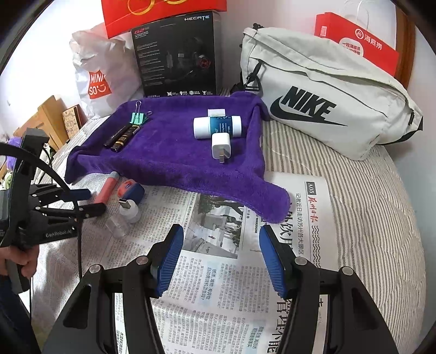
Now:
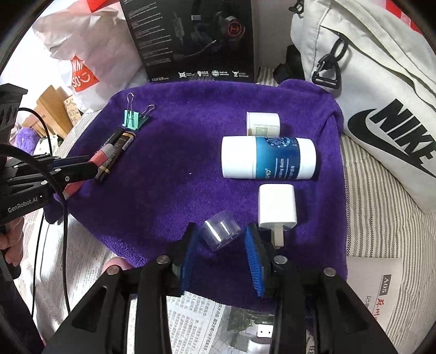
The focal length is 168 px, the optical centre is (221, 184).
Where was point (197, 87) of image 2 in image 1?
[180, 100]
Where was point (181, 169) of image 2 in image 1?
[171, 139]
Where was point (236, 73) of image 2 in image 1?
[204, 92]
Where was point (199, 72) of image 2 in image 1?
[181, 92]
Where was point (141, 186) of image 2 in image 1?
[147, 148]
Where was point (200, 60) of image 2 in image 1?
[182, 83]
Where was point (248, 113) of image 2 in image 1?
[208, 110]
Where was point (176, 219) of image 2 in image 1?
[168, 159]
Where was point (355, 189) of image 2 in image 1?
[276, 143]
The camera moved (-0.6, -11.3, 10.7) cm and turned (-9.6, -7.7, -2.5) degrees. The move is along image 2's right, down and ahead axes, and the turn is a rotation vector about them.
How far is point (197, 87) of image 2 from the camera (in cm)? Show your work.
Same point in image 1: (180, 100)
Lens distortion: too large to triangulate
Depth by eye ≈ 19.1 cm
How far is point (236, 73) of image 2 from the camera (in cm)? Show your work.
Same point in image 1: (204, 92)
Lens distortion: too large to triangulate
Depth by eye ≈ 23.0 cm
